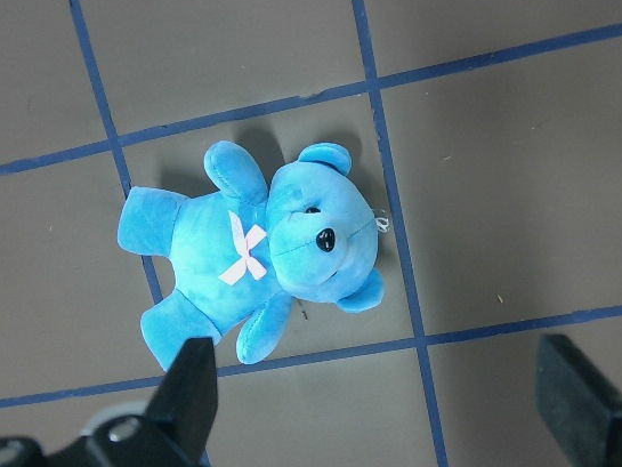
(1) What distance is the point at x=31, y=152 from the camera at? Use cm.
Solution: 49.6 cm
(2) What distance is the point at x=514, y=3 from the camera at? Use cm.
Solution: 41.3 cm
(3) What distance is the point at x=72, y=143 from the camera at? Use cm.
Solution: 48.9 cm
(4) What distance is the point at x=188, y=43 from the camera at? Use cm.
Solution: 45.7 cm
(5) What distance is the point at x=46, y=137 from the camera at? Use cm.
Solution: 49.2 cm
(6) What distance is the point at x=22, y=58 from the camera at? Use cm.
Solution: 48.2 cm
